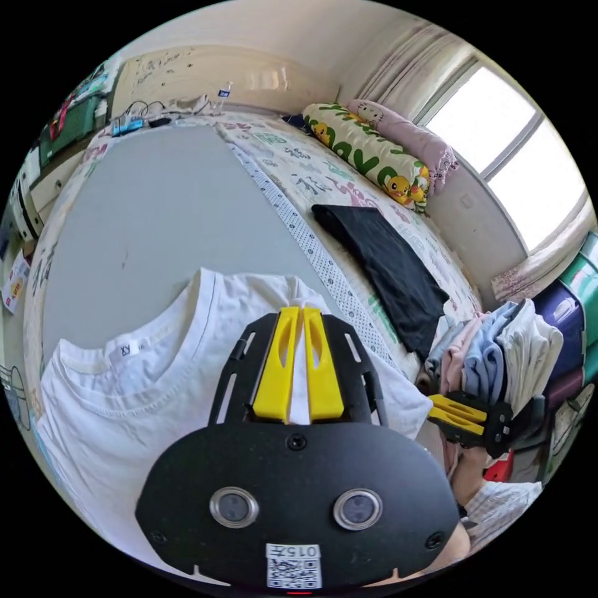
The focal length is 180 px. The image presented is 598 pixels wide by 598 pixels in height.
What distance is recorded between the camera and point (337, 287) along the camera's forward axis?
33.7cm

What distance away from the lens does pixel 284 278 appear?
285mm

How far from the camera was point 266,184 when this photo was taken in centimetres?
41.2

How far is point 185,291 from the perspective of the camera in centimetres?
21.5

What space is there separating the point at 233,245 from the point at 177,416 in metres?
0.27

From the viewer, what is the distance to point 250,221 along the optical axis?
32.4cm

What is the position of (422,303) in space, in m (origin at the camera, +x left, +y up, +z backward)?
(-0.364, 0.004, -0.448)

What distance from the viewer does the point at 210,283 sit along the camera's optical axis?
224 millimetres

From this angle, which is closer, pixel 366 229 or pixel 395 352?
pixel 395 352

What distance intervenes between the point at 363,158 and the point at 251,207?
3.224 ft

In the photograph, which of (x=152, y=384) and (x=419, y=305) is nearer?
(x=152, y=384)

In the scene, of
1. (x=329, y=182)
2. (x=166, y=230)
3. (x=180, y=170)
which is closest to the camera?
(x=166, y=230)

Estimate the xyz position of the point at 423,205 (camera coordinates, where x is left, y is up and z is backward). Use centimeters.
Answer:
(-93.8, 75.3, -100.5)

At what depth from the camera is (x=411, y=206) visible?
1.03m

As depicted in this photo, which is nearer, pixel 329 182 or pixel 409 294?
pixel 409 294

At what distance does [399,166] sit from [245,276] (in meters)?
1.12

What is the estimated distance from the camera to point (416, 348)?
14.35 inches

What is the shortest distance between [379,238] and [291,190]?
302mm

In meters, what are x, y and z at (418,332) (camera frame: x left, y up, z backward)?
(-0.305, -0.073, -0.388)

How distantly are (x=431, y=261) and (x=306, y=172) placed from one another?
2.183 ft

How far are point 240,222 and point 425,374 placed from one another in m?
0.51

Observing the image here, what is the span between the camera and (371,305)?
1.192 feet

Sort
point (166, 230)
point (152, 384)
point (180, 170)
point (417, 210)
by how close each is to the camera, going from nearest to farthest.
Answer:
point (152, 384) < point (166, 230) < point (180, 170) < point (417, 210)
